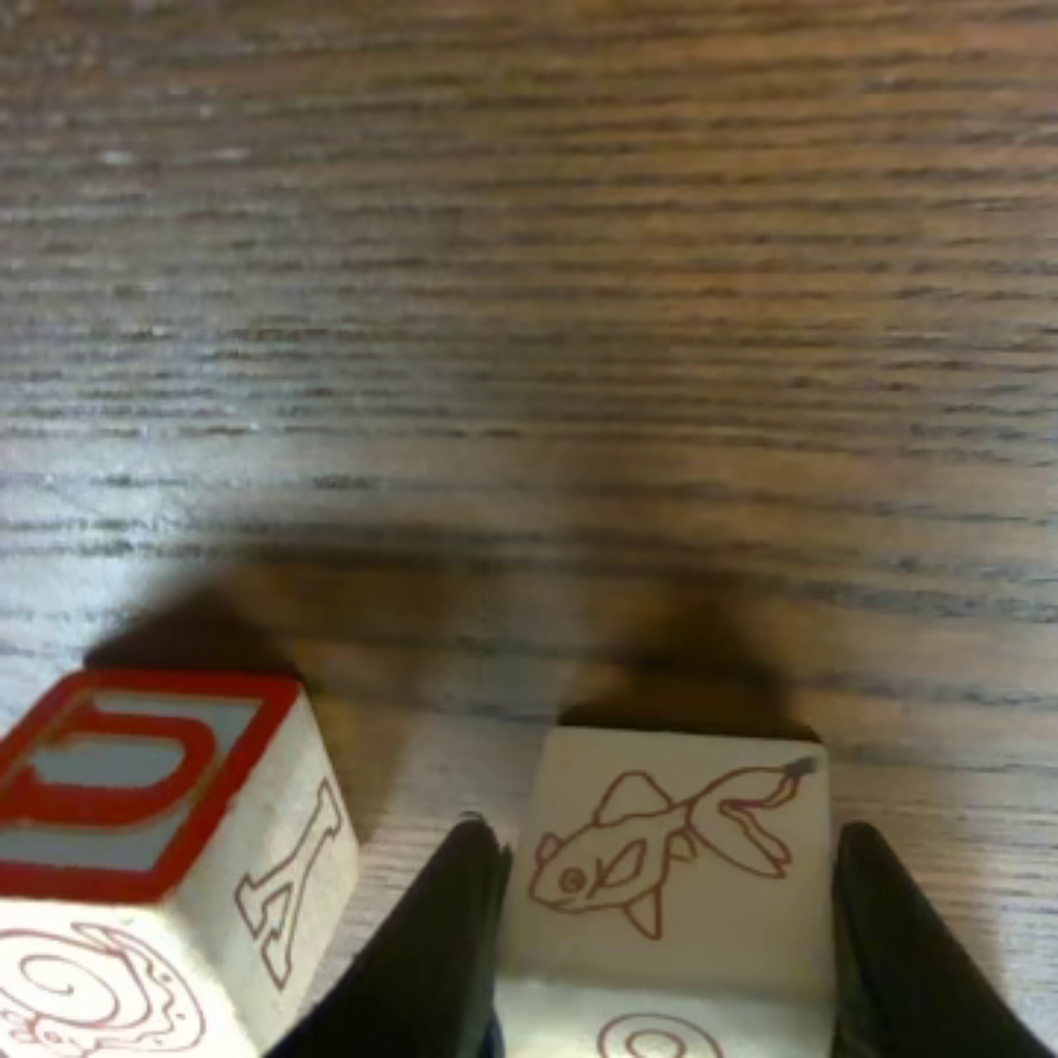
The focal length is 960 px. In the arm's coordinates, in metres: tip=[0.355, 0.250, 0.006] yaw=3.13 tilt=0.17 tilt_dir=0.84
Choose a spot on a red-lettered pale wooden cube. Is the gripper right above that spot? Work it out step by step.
Red-lettered pale wooden cube: at (119, 886)
Spot straight below the gripper: (659, 875)
Offset right in the picture ≈ -0.047 m
Offset up in the picture ≈ 0.006 m
Picture right, in the arm's axes = (cos(yaw), sin(yaw)) = (cos(3.13), sin(3.13)) = (-1.000, 0.012)
Picture up, in the arm's axes = (-sin(yaw), cos(yaw)) = (-0.012, -1.000)
Move = offset right * picture right + offset up * picture up = -0.047 * (-1.000, 0.012) + 0.006 * (-0.012, -1.000) = (0.047, -0.007) m
Goal = tip + move = (0.355, 0.250) + (0.047, -0.007) = (0.402, 0.243) m
Length of the move = sqrt(0.047^2 + (-0.007)^2) = 0.048 m
Lined up (within 0.02 m)? 0.048 >= 0.02, so no
